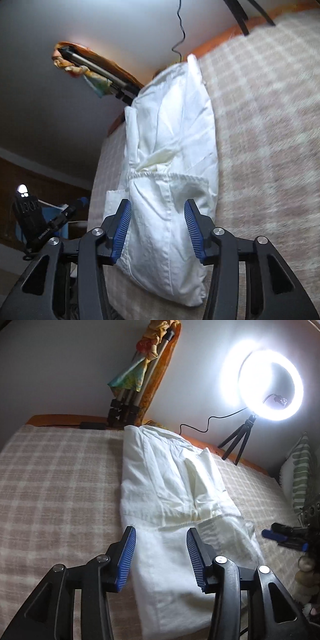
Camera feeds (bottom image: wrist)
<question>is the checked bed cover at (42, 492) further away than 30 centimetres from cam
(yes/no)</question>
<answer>No.</answer>
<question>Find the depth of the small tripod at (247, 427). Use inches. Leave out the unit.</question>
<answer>18.0</answer>
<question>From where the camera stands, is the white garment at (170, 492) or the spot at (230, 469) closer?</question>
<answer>white garment at (170, 492)</answer>
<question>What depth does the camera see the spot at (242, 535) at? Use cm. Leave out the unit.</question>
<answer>18.8</answer>
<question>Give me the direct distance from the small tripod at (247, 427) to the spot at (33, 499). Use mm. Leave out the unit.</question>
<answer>623</answer>
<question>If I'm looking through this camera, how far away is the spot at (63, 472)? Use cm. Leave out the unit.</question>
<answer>21.6</answer>
